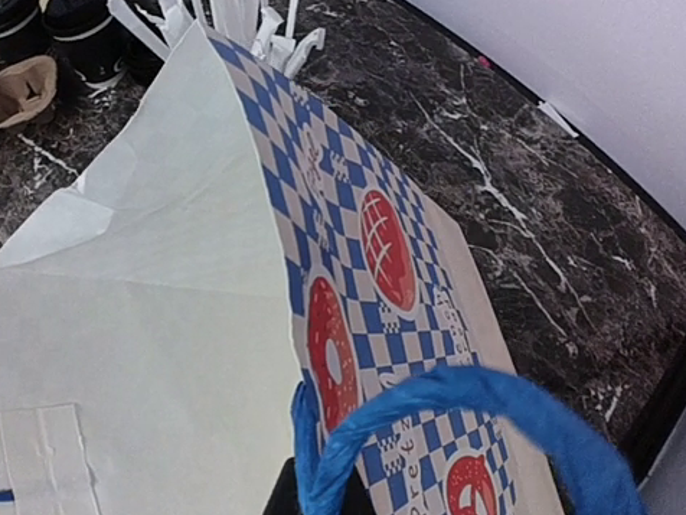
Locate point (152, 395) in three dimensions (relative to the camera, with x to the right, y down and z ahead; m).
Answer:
(-0.106, 0.079, 0.256)

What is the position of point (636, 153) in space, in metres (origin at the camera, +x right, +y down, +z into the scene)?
(0.358, -0.120, 0.519)

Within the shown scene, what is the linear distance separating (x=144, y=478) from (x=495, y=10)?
0.599 m

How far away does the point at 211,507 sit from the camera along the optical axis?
0.237m

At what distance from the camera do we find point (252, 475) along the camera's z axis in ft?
0.809

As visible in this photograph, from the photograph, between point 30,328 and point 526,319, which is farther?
point 526,319

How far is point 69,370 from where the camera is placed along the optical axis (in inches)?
9.80

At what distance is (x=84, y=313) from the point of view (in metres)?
0.260

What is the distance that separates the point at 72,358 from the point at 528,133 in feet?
1.673

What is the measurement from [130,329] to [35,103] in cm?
42.6

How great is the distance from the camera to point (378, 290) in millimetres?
102

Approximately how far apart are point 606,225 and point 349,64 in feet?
1.154

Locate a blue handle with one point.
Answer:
(474, 404)

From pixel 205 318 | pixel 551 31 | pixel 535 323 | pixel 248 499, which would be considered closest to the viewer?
pixel 248 499

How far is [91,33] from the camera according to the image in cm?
43.7

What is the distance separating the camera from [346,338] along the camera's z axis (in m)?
0.085

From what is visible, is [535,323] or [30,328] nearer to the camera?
[30,328]

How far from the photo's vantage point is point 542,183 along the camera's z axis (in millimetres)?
511
